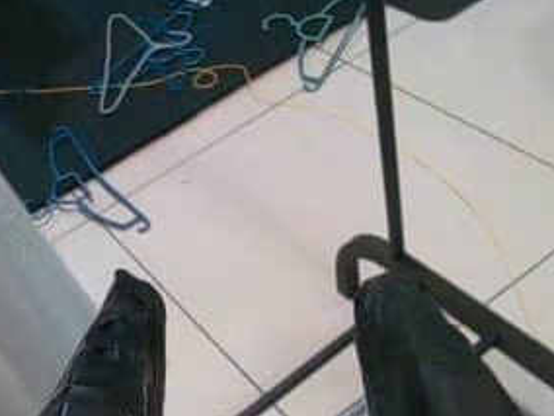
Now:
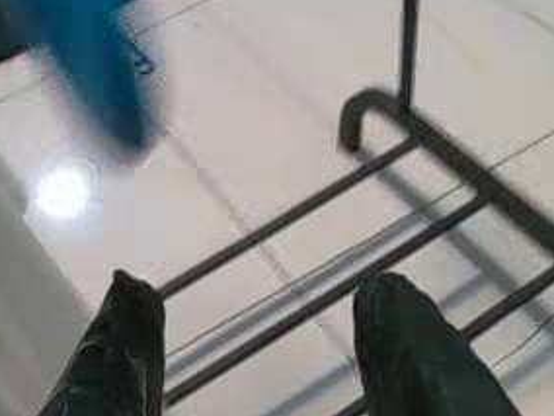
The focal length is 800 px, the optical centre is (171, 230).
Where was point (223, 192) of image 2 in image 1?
[230, 350]
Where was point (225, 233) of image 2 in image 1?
[237, 397]
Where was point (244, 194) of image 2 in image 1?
[252, 355]
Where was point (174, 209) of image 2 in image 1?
[183, 372]
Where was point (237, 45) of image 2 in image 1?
[227, 199]
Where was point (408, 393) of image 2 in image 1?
on the gripper
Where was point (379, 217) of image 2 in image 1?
hidden
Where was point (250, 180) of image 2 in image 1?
[255, 335]
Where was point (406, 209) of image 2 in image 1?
hidden
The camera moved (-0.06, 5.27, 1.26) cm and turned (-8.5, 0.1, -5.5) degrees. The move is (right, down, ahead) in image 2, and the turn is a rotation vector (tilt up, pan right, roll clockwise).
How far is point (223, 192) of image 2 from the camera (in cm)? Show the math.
Match in image 1: (230, 350)
Lens distortion: small
Without the rotation = (230, 350) rotated by (8.5, -0.1, 5.5) degrees = (222, 236)
Disparity in y = 236 - 192 = 44 px
Pixels from centre = 236 - 230 = 6 px
Depth = (focal length * move down - pixels from centre * move ahead) / disparity = (800 * 5.27 - 6 * 1.26) / 44 = (4216 - 7.56) / 44 = 4208.44 / 44 = 95.6 cm
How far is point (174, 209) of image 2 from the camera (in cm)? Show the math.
Match in image 1: (183, 372)
Lens distortion: small
Without the rotation = (183, 372) rotated by (8.5, -0.1, 5.5) degrees = (174, 252)
Disparity in y = 252 - 209 = 43 px
Pixels from centre = 252 - 230 = 22 px
Depth = (focal length * move down - pixels from centre * move ahead) / disparity = (800 * 5.27 - 22 * 1.26) / 43 = (4216 - 27.72) / 43 = 4188.28 / 43 = 97.4 cm
